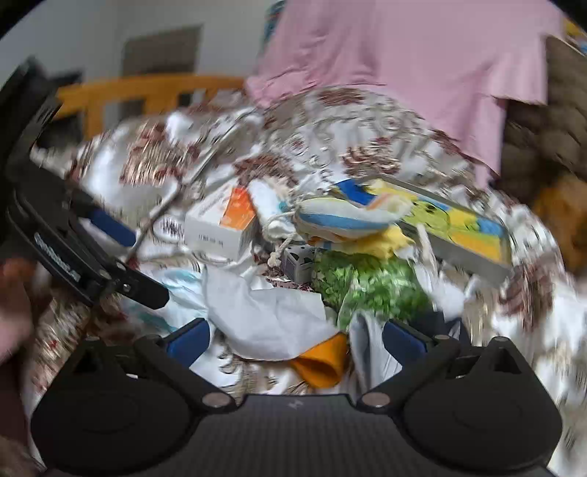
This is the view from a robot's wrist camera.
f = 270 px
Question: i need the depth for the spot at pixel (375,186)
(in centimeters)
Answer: Somewhere near 62.5 centimeters.

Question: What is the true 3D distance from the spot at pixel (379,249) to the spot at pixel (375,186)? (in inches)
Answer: Looks like 16.2 inches.

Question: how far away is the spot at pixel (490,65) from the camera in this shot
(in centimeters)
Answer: Depth: 68.3 centimeters.

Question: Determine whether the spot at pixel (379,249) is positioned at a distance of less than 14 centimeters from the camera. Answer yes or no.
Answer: No.

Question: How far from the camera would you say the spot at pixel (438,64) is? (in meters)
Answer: 0.802 meters.

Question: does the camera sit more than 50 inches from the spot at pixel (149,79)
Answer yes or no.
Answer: No.

